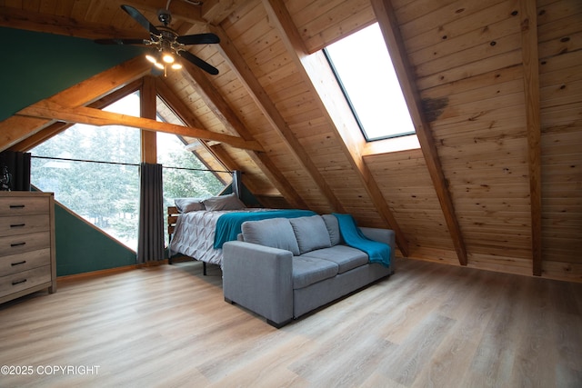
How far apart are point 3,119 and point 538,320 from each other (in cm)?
503

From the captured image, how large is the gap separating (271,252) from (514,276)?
3232mm

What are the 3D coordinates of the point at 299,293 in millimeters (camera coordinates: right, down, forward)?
(73, 849, 2338)

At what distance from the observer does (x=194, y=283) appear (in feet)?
10.9

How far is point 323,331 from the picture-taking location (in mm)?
2162

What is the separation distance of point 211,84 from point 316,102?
1.75 m

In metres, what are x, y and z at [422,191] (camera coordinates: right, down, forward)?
(1.65, -0.03, 3.45)

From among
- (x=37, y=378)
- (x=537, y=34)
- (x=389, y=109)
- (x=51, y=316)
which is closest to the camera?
(x=37, y=378)

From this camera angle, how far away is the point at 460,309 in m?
2.54

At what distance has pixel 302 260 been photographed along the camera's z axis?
280 cm

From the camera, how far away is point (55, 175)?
346cm

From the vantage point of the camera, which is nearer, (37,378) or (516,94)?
(37,378)

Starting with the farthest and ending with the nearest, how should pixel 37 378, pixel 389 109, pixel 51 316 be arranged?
pixel 389 109, pixel 51 316, pixel 37 378

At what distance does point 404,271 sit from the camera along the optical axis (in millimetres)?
3777

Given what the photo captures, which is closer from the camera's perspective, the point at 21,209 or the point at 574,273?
the point at 21,209

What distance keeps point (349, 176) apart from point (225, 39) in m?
2.31

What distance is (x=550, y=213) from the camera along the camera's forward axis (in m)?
2.87

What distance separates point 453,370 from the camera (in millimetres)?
1683

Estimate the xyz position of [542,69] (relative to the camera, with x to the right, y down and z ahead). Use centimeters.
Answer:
(186, -92, 204)

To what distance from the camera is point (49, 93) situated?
2752 millimetres

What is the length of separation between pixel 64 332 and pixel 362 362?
2248mm

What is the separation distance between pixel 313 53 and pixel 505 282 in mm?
3423

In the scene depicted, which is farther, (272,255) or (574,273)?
(574,273)
